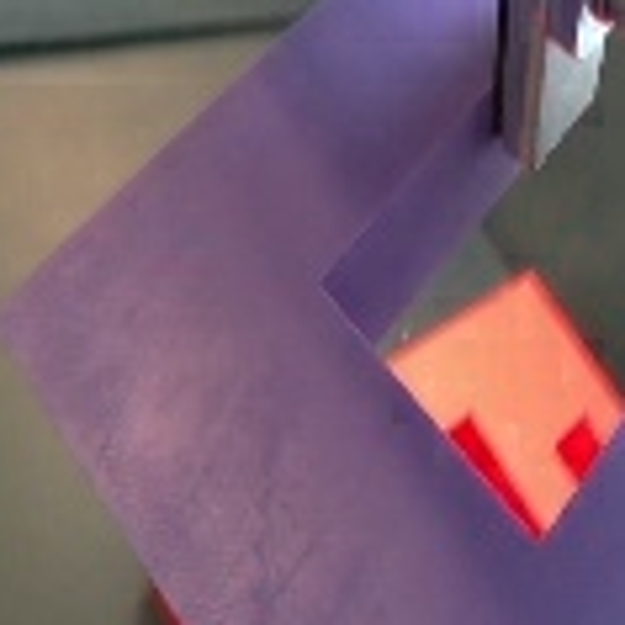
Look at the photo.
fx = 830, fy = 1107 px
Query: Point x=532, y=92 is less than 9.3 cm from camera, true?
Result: Nope
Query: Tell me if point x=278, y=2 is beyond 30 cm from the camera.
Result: Yep
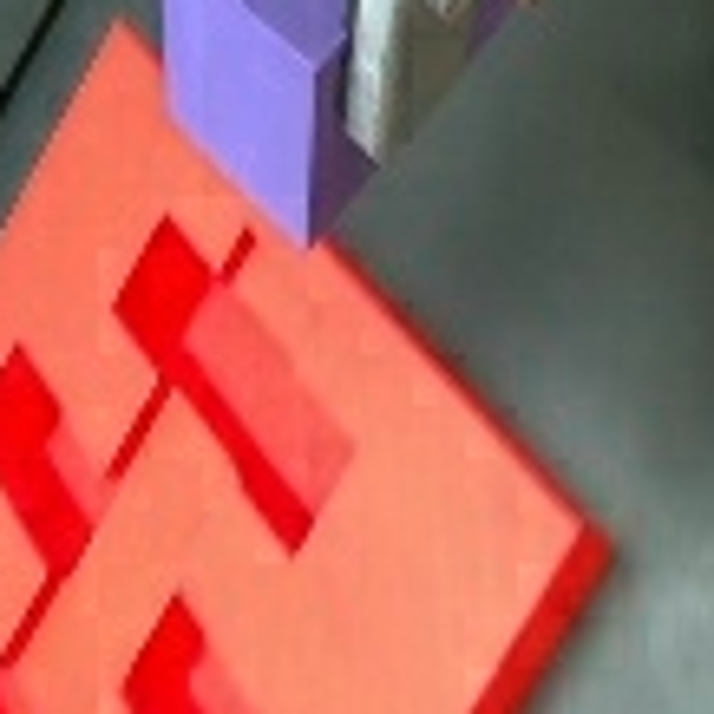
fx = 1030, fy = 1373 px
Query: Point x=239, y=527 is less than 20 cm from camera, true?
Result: Nope
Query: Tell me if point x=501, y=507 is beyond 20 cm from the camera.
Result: Yep
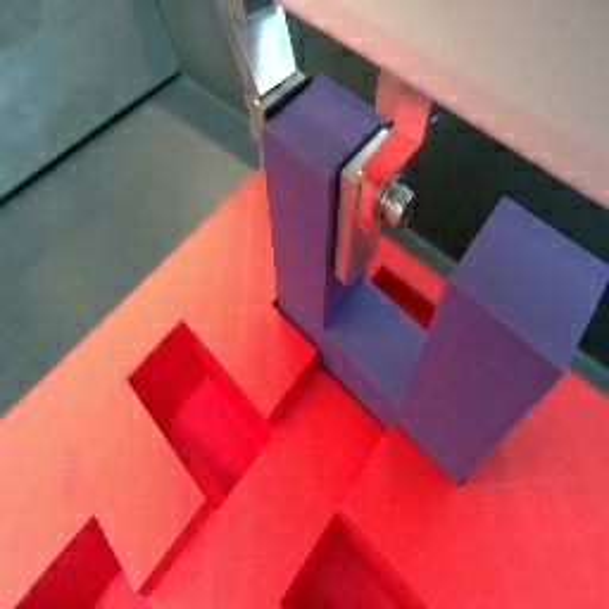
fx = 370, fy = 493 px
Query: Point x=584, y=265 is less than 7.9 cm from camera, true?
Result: Nope
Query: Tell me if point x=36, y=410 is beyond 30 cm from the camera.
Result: Nope
